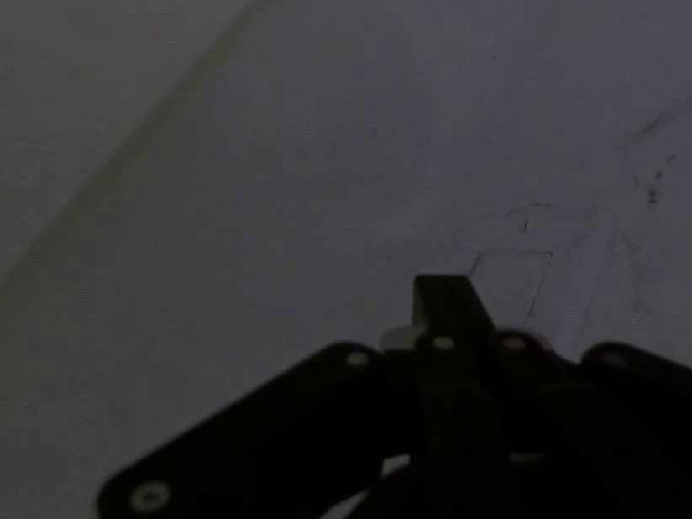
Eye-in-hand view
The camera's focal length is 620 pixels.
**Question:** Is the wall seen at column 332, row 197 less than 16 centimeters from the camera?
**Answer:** no

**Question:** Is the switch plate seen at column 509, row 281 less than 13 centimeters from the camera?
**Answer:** no

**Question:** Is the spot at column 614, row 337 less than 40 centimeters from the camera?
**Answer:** yes

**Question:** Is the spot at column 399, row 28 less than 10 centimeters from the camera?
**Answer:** no

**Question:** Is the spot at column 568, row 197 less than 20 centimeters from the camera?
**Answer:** no

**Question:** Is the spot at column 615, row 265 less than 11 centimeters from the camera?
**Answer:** no

